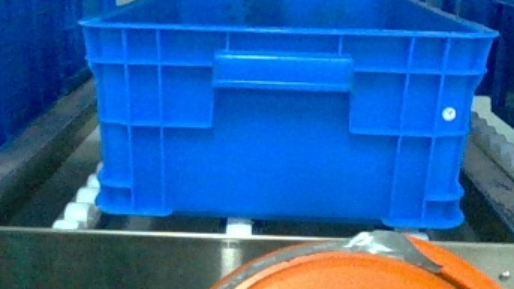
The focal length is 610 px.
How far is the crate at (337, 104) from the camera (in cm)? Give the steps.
Physical size ≈ 29.5 cm
Endpoints: (97, 94), (469, 111)
Size in pixels = sqrt((469 - 97)^2 + (111 - 94)^2) = 372 px
Distance = focal length * physical size / size in pixels = 610 * 29.5 / 372 = 48.4 cm
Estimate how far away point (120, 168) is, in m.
0.508
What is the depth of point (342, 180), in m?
0.502
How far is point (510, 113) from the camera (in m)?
0.806
